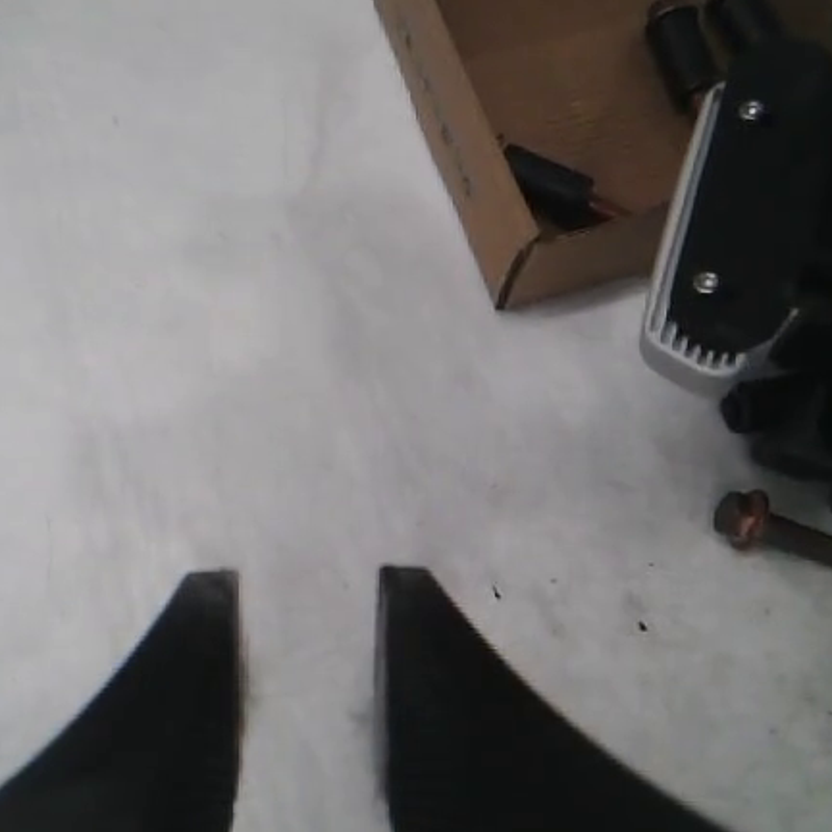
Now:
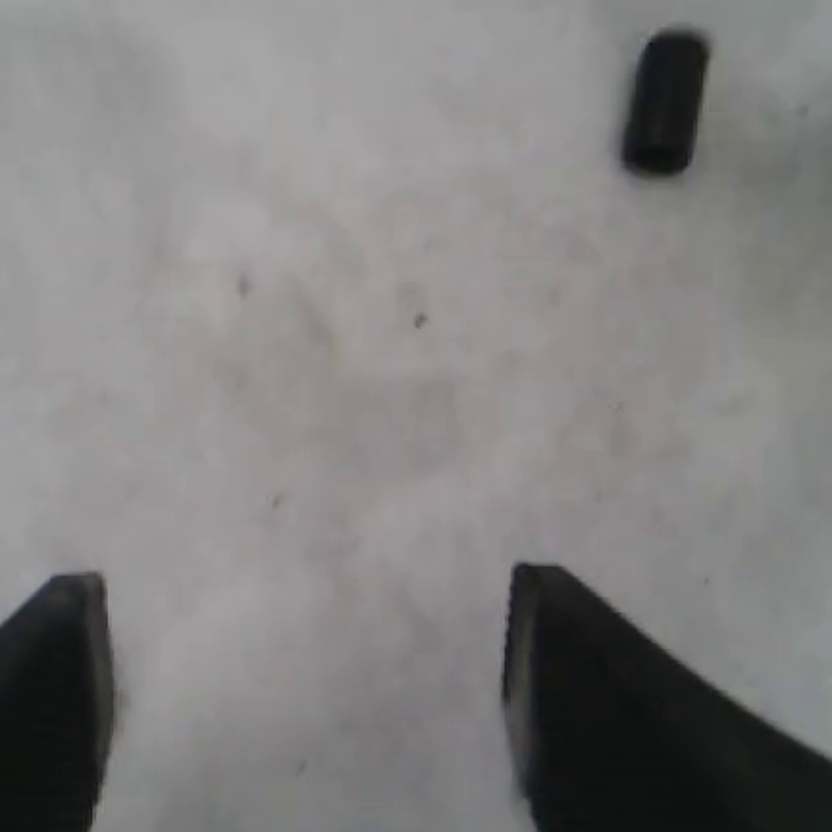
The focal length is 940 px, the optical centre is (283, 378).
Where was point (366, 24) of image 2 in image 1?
hidden
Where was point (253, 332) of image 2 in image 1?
[580, 507]
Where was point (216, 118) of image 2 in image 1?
[563, 338]
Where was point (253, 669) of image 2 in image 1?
hidden
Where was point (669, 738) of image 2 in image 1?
on the gripper
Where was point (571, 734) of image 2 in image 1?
on the gripper
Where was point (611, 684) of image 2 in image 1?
on the gripper
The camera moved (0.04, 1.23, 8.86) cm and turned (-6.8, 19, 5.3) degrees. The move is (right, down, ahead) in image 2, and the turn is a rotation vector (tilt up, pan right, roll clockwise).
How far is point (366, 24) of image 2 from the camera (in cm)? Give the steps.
In image 1: hidden, so can't triangulate
Estimated depth ≈ 28.1 cm
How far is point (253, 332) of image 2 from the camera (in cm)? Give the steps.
In image 1: (580, 507)
Lens distortion: small
With the camera's turn undone = (580, 507) rotated by (6.8, -19, -5.3) degrees = (263, 378)
Disparity in y = 378 − 332 = 46 px
Pixels from centre = 378 − 378 = 0 px
Depth = (focal length × move down − pixels from centre × move ahead) ÷ disparity = (940 × 1.23 − 0 × 8.86) ÷ 46 = (1156.2 − 0) ÷ 46 = 1156.2 ÷ 46 = 25.1 cm
